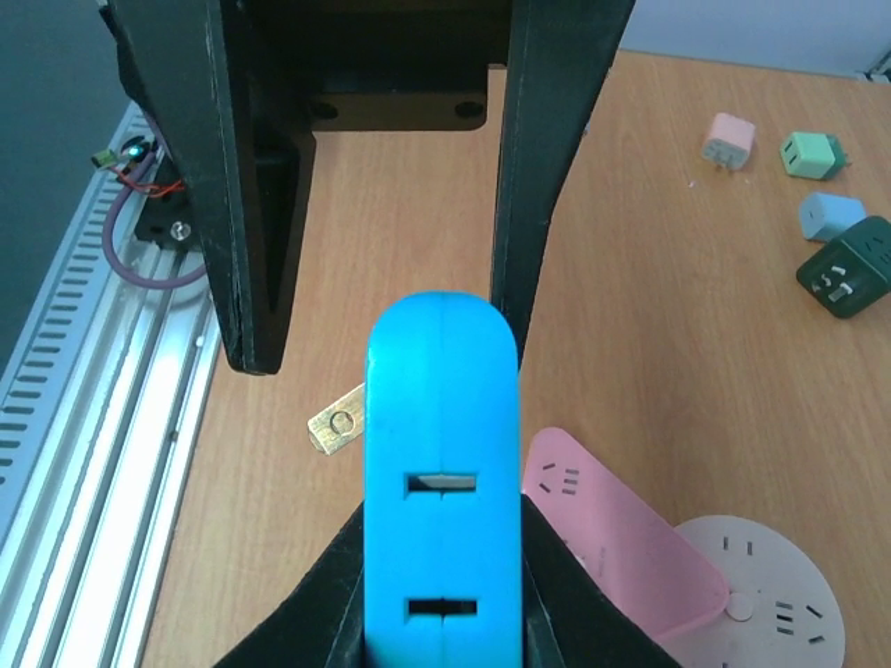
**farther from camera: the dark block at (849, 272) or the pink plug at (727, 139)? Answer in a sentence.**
From the camera's viewpoint, the farther of the dark block at (849, 272) and the pink plug at (727, 139) is the pink plug.

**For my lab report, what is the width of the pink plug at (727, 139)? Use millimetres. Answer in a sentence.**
The real-world width of the pink plug at (727, 139) is close to 43 mm.

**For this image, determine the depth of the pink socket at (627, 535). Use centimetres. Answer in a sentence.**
The z-distance from the camera to the pink socket at (627, 535) is 29.9 cm.

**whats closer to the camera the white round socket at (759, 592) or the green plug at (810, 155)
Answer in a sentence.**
Of the two, the white round socket at (759, 592) and the green plug at (810, 155), the one nearest the camera is the white round socket.

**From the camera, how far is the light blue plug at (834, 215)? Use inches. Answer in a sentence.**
In camera coordinates, the light blue plug at (834, 215) has a depth of 18.9 in.

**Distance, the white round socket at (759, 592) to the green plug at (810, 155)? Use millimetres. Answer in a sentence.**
A straight line from the white round socket at (759, 592) to the green plug at (810, 155) would be 426 mm long.

